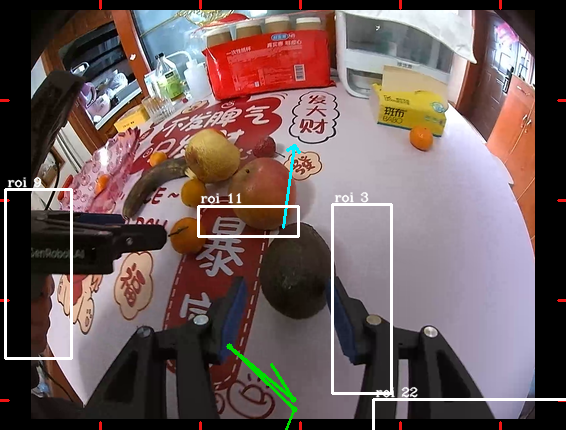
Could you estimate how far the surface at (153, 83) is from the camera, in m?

Depth: 0.479 meters.

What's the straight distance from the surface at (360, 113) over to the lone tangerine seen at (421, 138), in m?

approx 0.134 meters

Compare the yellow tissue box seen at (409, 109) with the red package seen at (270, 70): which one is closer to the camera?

The yellow tissue box is the nearer one.

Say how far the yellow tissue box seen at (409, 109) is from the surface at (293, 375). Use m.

It's about 0.392 meters.

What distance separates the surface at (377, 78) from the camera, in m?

The surface at (377, 78) sits about 0.304 meters away.

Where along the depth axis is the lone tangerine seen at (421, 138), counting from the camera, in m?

Approximately 0.239 meters.

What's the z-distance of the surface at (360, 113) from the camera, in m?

0.329 meters.

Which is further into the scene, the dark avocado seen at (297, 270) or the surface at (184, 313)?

It would be the surface at (184, 313).

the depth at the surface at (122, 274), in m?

It's about 0.197 meters away.

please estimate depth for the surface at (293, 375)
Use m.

0.125 meters from the camera.

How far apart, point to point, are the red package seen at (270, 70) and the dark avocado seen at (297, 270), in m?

Approximately 0.442 meters.

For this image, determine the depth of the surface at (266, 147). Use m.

It's roughly 0.256 meters from the lens.

